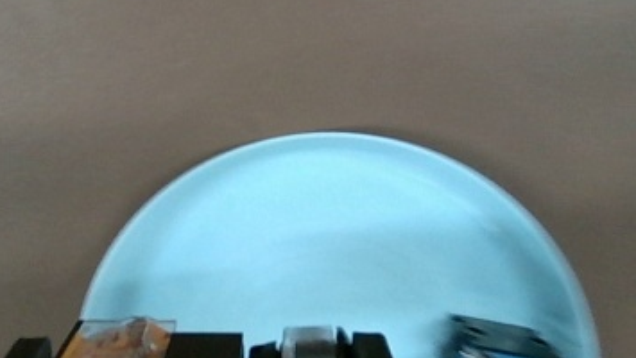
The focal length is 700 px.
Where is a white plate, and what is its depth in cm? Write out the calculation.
Location: (350, 230)
Edge pixels: (145, 204), (592, 320)
Span in the image = √((592 - 145)² + (320 - 204)²) = 462 px
Real span ≈ 16.0 cm
Depth = focal length × real span / span in the image = 700 × 16.0 / 462 = 24.2 cm
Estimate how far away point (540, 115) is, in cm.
25.0
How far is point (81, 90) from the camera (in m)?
0.262
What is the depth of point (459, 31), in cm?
25.0
